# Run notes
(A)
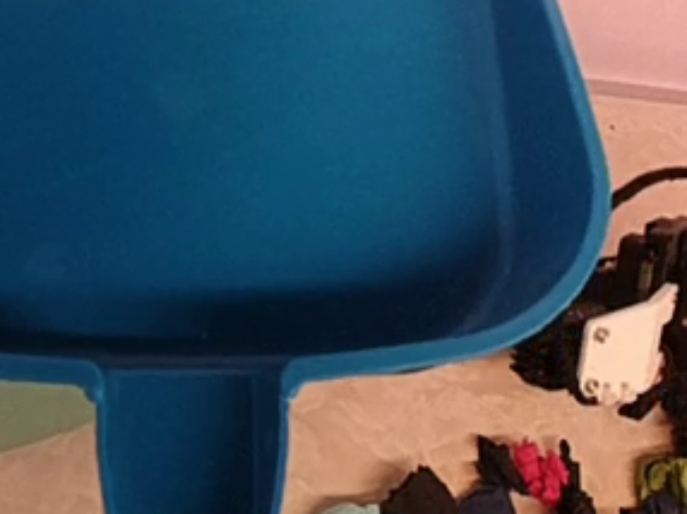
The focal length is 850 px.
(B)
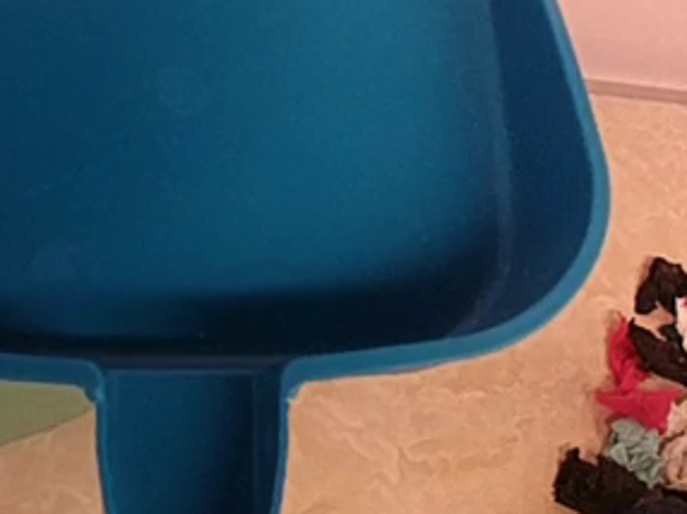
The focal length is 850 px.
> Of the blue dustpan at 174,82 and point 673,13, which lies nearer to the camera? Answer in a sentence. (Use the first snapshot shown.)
That's the blue dustpan at 174,82.
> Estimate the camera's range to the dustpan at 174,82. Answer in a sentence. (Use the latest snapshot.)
It's 4.7 inches away.
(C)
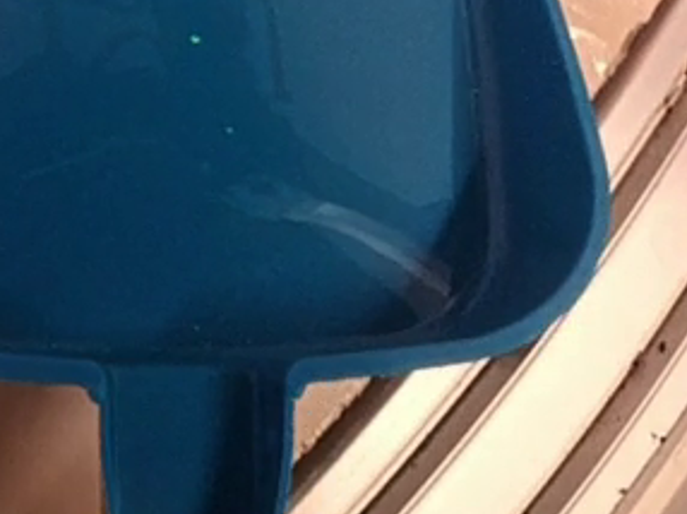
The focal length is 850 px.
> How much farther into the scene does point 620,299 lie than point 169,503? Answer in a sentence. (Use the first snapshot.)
Point 620,299 sits 12.5 inches further back.
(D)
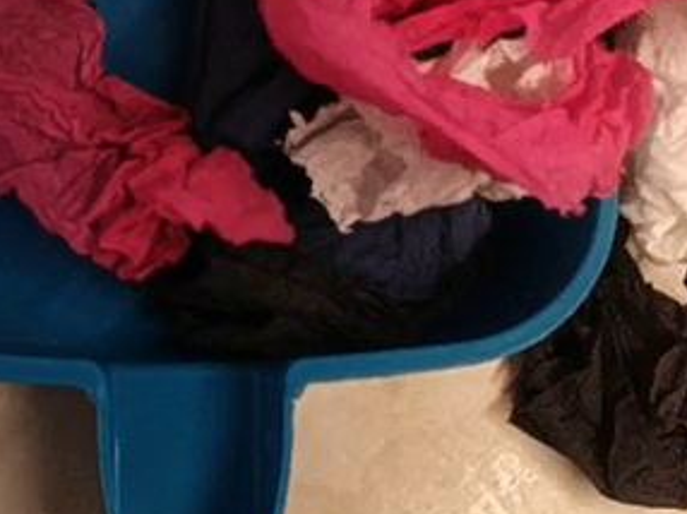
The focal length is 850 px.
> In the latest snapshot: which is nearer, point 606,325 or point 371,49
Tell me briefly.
point 371,49
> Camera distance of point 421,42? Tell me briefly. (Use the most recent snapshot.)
Looks like 3.0 inches.
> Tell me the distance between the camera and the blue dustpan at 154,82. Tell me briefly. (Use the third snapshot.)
Somewhere near 4.7 inches.
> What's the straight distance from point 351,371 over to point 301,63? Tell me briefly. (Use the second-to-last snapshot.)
Around 2.1 inches.
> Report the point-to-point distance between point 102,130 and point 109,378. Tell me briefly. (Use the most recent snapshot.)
Somewhere around 1.1 inches.
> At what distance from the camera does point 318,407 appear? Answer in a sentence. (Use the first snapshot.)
That's 18.0 inches.
